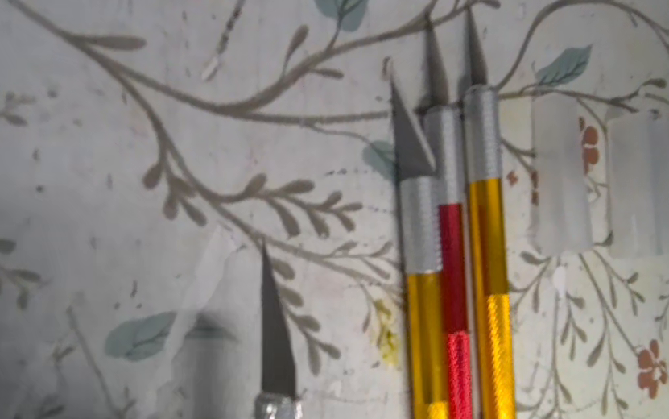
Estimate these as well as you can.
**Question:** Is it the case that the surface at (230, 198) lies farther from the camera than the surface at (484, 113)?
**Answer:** No

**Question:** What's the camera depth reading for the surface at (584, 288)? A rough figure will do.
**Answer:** About 166 mm

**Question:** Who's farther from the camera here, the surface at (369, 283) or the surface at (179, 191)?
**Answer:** The surface at (369, 283)

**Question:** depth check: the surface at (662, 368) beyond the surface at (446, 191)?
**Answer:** Yes

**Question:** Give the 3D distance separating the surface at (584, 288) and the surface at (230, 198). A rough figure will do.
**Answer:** About 115 mm

